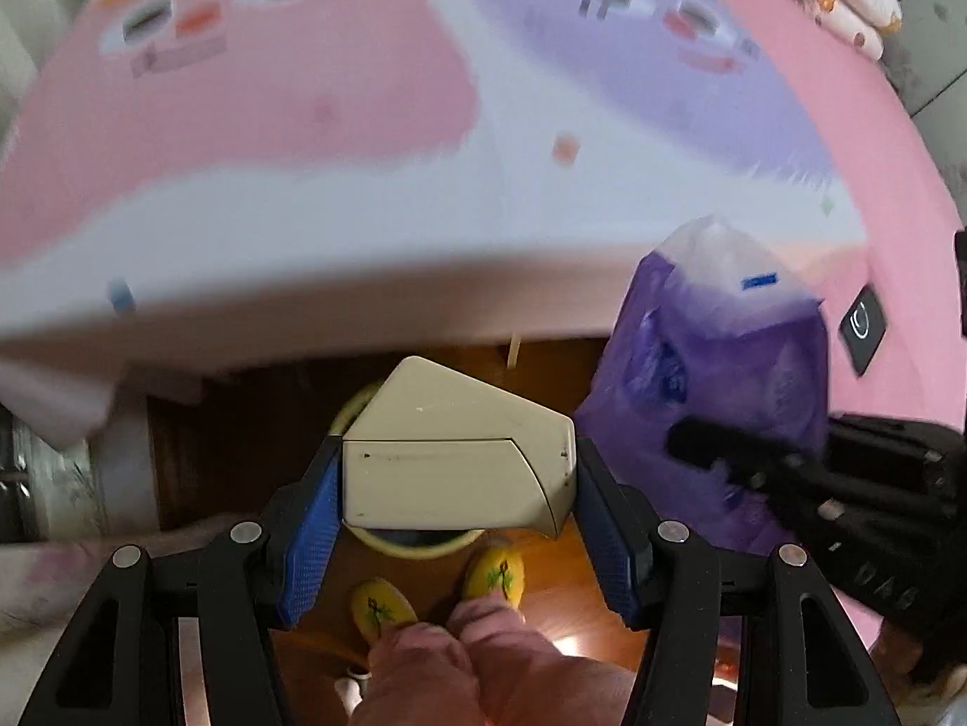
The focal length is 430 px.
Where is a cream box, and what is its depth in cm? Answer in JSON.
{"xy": [460, 465], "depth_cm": 10.2}
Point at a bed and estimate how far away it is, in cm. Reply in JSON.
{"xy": [298, 253], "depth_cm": 16.0}
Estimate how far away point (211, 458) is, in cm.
73.1
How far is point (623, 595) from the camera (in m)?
0.067
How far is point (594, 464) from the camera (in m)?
0.099
